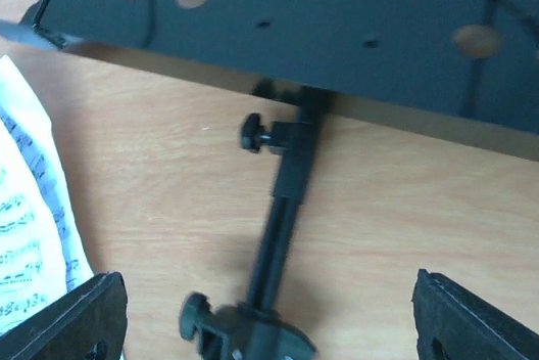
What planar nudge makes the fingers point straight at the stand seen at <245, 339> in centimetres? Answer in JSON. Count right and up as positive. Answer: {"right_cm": -1.1, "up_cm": -9.3}
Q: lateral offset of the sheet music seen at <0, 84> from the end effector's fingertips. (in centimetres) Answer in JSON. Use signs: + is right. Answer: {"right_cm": -23.3}
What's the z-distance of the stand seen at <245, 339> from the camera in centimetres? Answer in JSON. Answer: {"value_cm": 19.3}
